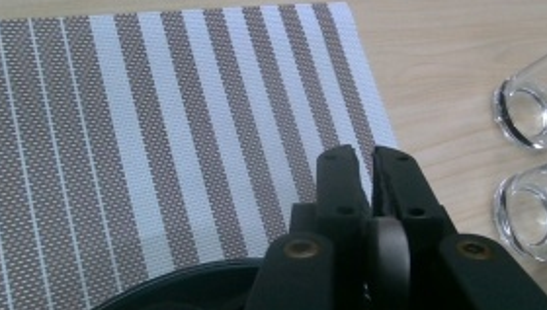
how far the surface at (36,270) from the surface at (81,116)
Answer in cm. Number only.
7.0
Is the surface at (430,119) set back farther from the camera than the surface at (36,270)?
Yep
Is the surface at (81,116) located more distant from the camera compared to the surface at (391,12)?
Nope
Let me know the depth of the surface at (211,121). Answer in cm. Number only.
22.5
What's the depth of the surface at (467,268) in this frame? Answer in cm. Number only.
6.6
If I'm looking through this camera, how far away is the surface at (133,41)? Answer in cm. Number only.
22.6
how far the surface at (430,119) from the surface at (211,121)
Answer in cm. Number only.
14.0
